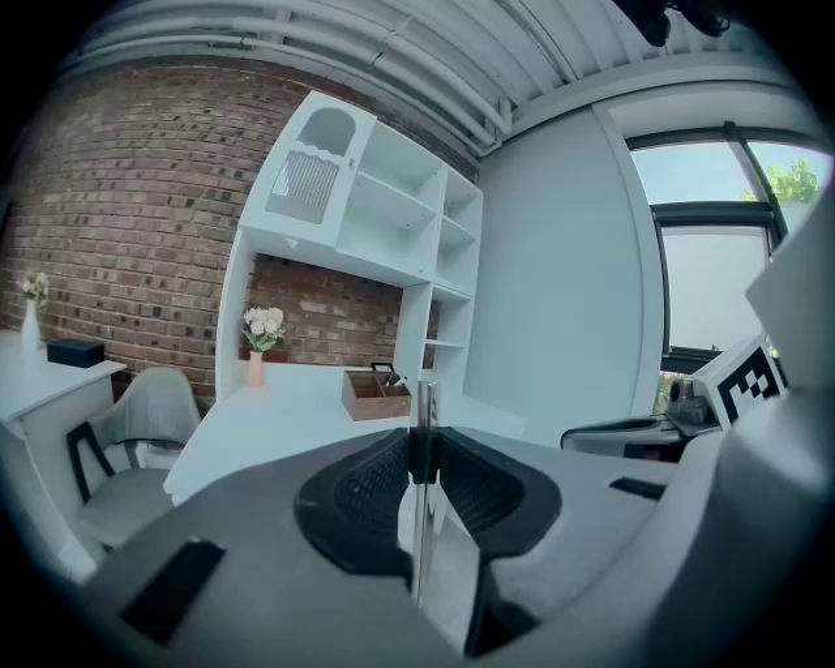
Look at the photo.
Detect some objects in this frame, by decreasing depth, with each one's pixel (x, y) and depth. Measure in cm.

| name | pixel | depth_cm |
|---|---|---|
| brown wooden box | [364, 395] | 65.4 |
| pink vase | [255, 377] | 57.9 |
| white flower bouquet | [262, 329] | 52.9 |

